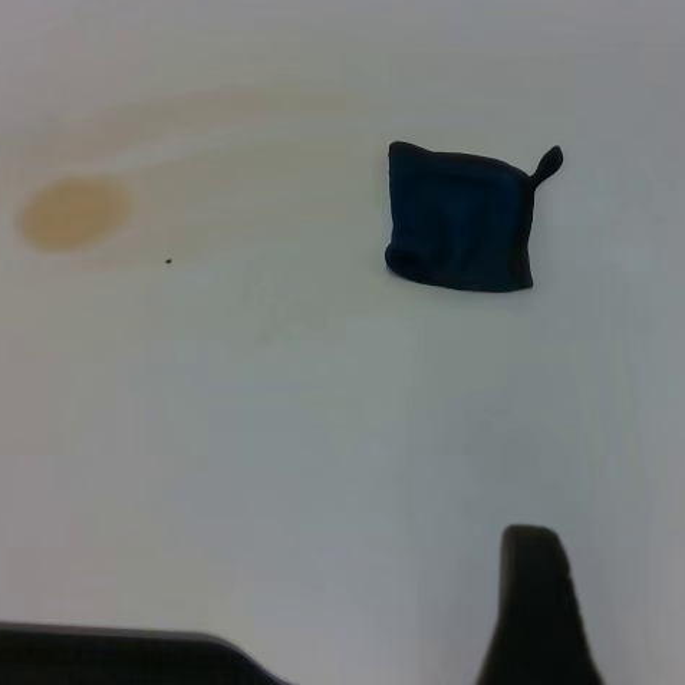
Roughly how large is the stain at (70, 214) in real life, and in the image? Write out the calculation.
True size ≈ 7.6 cm
Endpoints: (19, 214), (128, 214)
Size in pixels = 128 - 19 = 109 px
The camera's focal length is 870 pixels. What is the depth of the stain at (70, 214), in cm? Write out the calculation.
Depth = focal length × true size / size in pixels = 870 × 7.6 / 109 = 60.7 cm
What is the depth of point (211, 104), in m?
0.674
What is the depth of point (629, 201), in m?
0.618
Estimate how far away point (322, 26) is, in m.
0.722
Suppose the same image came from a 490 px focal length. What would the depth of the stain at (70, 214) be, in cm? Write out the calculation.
Depth = focal length × true size / size in pixels = 490 × 7.6 / 109 = 34.2 cm
